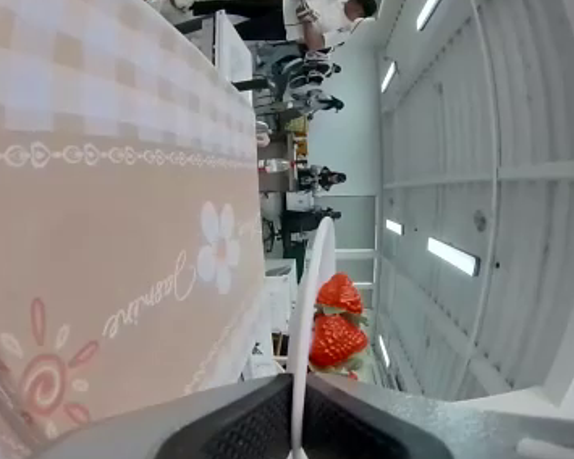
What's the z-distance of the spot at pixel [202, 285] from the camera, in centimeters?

about 38 cm

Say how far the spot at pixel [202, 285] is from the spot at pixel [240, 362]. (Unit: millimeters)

about 241 mm

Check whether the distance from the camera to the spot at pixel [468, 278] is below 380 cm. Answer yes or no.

yes

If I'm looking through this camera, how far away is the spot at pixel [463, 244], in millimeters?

about 2678 mm

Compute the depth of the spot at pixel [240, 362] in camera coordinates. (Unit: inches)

about 19 in

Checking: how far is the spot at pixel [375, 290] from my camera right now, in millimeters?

about 5325 mm

